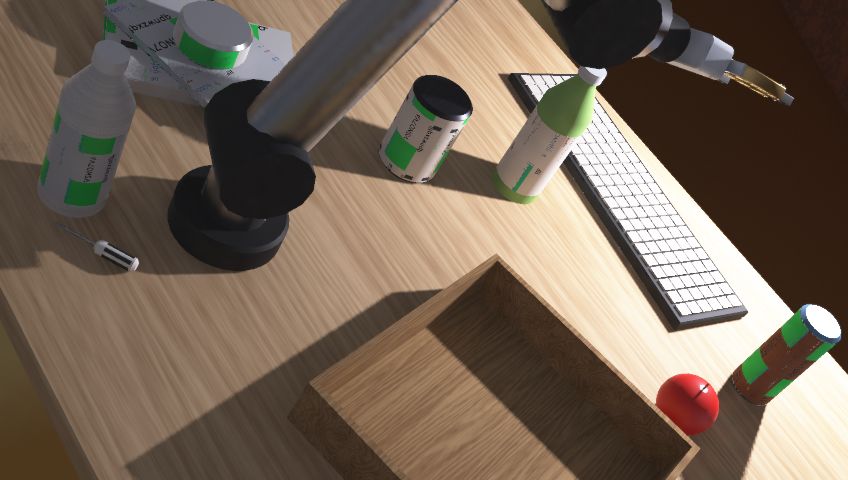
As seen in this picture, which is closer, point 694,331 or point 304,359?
point 304,359

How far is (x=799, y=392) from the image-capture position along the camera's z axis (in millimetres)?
1289

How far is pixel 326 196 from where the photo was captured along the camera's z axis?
1166 mm

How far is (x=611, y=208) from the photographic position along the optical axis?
1.352 meters

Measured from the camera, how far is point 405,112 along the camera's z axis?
119.2cm

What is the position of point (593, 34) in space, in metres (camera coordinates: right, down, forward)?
(0.149, -0.181, 0.934)

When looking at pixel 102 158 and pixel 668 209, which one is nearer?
pixel 102 158

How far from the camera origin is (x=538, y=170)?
1263 millimetres

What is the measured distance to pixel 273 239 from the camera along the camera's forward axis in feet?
3.415

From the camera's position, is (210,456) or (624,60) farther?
(624,60)

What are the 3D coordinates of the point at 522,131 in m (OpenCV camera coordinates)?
(0.117, -0.129, 1.261)

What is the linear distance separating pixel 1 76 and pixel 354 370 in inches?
18.71

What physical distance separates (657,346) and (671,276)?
0.373 ft

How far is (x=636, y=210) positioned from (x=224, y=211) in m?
0.586

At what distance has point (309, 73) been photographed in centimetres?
91.8

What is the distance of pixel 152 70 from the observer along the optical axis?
3.789 ft

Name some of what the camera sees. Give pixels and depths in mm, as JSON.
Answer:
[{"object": "screwdriver", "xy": [109, 252], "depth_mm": 974}, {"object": "can", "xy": [213, 35], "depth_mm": 1166}]

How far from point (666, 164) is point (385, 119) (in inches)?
86.14
